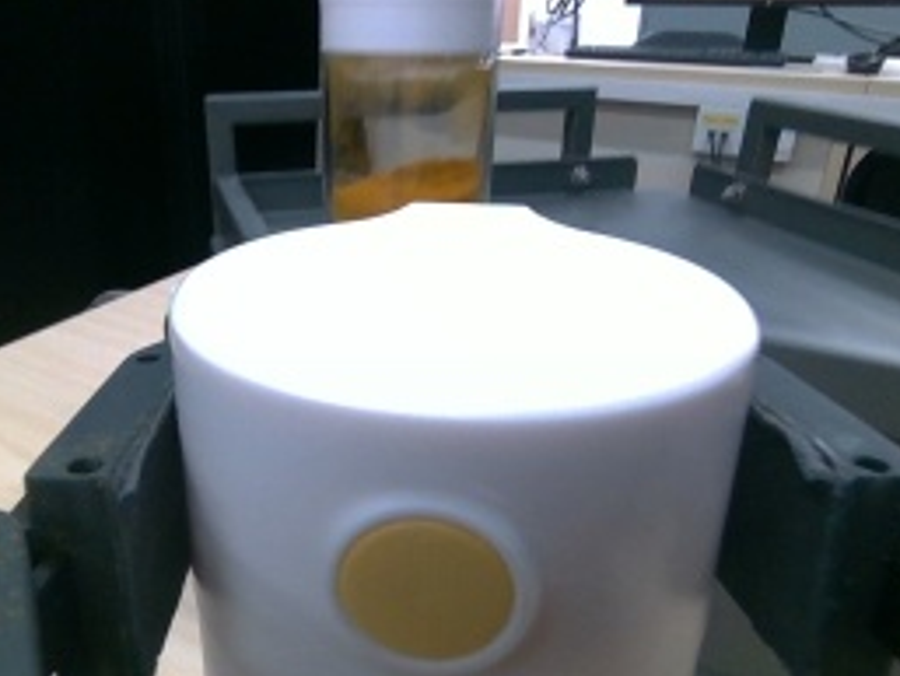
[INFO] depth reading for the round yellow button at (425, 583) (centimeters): 6.4
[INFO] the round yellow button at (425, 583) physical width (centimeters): 1.5
